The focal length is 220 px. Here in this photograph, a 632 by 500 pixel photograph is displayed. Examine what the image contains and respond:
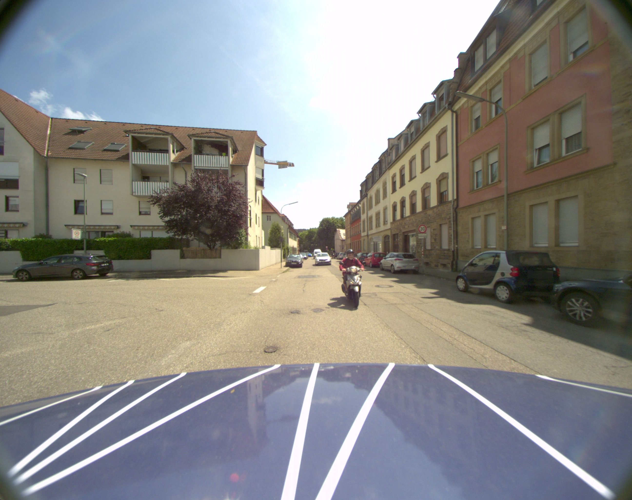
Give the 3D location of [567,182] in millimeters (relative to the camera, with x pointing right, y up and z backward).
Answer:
(9270, 2567, -8228)

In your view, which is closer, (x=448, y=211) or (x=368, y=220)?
(x=448, y=211)

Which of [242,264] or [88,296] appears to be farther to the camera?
[242,264]

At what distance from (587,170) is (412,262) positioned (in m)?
8.38

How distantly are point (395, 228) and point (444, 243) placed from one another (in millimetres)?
9171

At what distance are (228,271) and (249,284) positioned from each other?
21.1ft

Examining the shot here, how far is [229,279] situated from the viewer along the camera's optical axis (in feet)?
44.5

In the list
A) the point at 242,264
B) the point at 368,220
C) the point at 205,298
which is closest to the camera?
the point at 205,298

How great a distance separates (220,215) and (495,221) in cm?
1800

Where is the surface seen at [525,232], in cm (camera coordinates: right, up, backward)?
(928, 89, -988)

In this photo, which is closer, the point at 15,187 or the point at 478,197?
the point at 478,197

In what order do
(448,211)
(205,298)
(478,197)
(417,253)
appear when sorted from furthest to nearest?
(417,253), (448,211), (478,197), (205,298)

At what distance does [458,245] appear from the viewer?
14.4m

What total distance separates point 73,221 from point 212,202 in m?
12.4

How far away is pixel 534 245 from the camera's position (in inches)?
381

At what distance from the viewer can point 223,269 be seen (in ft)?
56.6

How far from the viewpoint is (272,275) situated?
53.4 ft

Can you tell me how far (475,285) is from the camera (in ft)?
24.7

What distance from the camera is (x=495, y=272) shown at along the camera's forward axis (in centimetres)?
662

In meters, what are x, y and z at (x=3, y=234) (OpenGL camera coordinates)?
(-26.81, 1.55, -18.94)

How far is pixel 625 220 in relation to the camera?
674 cm

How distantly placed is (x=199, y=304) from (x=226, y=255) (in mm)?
10929

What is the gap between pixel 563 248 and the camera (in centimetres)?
861
